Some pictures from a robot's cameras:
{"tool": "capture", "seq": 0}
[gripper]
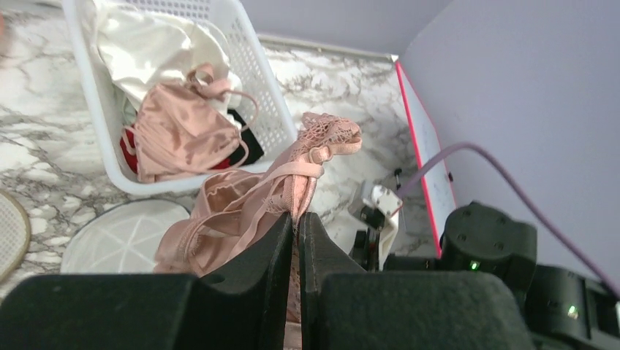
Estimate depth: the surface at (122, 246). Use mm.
About 418mm.

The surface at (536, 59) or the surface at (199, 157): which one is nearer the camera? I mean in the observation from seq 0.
The surface at (199, 157) is nearer.

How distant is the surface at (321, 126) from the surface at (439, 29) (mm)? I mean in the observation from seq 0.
I get 849mm.

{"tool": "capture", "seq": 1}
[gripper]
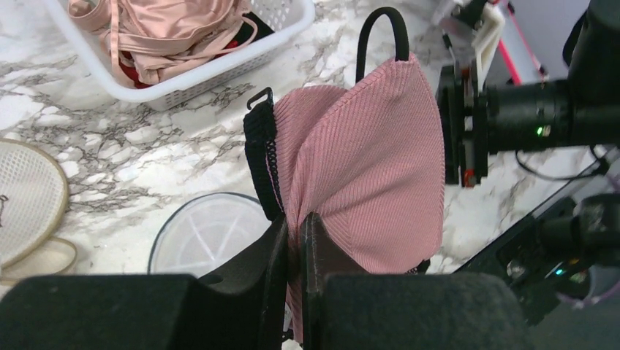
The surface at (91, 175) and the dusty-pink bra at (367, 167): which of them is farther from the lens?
That would be the surface at (91, 175).

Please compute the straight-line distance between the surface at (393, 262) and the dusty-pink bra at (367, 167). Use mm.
Roughly 72mm.

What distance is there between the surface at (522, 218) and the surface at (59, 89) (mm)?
Best guess: 693mm.

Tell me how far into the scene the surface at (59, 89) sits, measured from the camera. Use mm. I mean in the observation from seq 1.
I'd say 394mm.

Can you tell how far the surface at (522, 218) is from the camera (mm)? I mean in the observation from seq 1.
511mm, roughly.

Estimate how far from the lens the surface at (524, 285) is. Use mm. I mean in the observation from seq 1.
469mm.

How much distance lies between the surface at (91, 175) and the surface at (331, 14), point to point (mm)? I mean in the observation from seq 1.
I'd say 435mm.

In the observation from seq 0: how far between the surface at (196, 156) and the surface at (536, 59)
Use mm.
They're about 706mm apart.

